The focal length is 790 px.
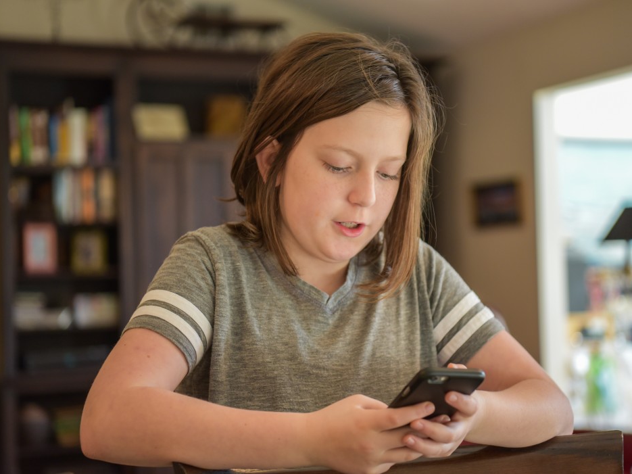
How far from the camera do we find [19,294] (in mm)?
4515

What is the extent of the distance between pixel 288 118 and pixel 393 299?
1.08 feet

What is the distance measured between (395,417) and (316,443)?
9 centimetres

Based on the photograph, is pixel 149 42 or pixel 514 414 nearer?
pixel 514 414

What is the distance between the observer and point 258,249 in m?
1.16

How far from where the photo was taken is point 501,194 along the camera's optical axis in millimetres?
4766

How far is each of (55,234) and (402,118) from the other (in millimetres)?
3746

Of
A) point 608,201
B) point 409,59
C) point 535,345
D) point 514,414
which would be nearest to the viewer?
point 514,414

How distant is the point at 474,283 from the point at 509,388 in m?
4.09

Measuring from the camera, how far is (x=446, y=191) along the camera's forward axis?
17.5 feet

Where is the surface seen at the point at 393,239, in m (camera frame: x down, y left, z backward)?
(0.00, -0.12, -1.20)

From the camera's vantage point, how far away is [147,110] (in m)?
4.71

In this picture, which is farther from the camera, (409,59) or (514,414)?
(409,59)

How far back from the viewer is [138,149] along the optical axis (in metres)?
4.57

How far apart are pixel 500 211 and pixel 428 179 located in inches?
136

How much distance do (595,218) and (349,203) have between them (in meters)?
6.00

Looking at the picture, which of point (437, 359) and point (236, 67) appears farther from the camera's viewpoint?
point (236, 67)

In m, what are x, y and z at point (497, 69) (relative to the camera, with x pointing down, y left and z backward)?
(-1.03, -1.11, -4.83)

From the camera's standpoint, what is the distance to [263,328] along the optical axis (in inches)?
43.4

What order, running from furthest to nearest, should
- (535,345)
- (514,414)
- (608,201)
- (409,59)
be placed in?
(608,201), (535,345), (409,59), (514,414)

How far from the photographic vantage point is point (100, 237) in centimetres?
465

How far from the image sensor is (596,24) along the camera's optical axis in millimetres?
4049

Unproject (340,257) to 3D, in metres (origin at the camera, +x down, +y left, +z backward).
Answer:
(0.03, -0.03, -1.09)
